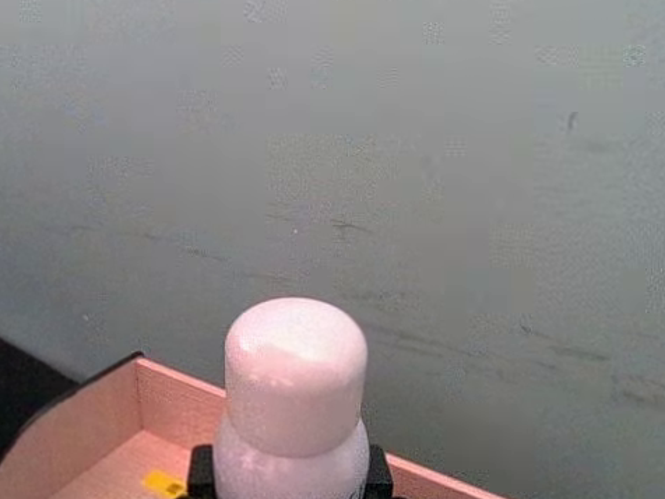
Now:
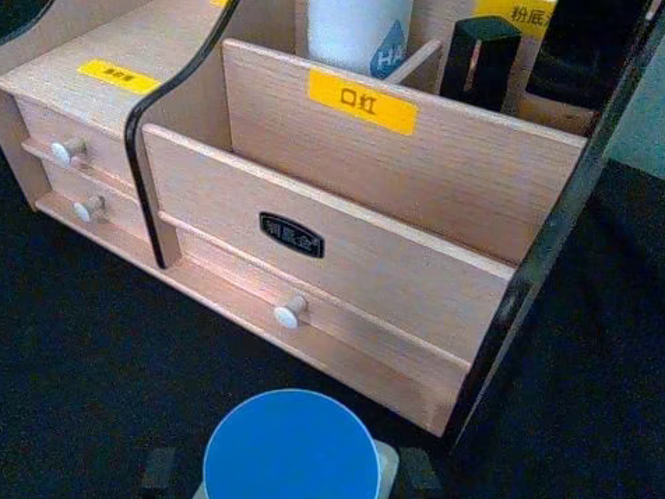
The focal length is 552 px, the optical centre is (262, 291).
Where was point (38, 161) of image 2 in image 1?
out of view
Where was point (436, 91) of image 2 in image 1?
out of view
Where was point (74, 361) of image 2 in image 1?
out of view
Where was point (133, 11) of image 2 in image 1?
[55, 497]
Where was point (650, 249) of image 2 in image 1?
out of view
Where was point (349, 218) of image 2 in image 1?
out of view
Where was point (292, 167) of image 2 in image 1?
out of view
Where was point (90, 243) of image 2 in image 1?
out of view
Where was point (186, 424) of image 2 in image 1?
out of view
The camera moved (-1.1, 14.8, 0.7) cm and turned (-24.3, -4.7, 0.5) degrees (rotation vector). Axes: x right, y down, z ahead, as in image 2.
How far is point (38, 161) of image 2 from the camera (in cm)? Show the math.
In image 1: out of view, so can't triangulate
Depth by eye ≈ 32.4 cm
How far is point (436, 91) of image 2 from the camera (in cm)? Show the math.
In image 1: out of view, so can't triangulate
Depth by eye ≈ 26.6 cm
